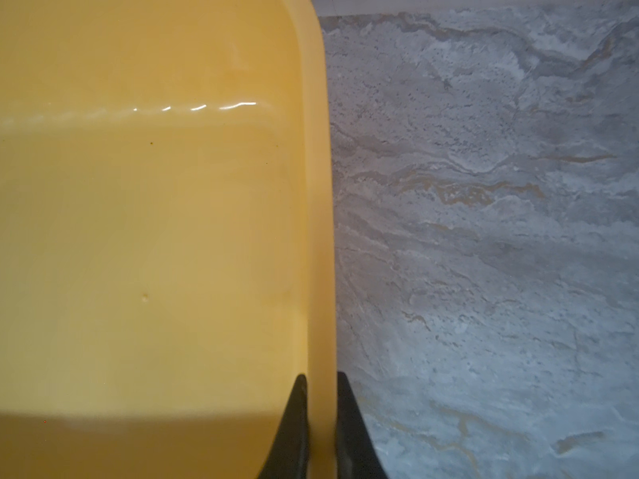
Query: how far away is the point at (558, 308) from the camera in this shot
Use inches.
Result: Approximately 5.3 in.
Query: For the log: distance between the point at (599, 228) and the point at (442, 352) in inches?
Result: Looks like 4.0 in.
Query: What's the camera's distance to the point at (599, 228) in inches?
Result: Approximately 5.3 in.
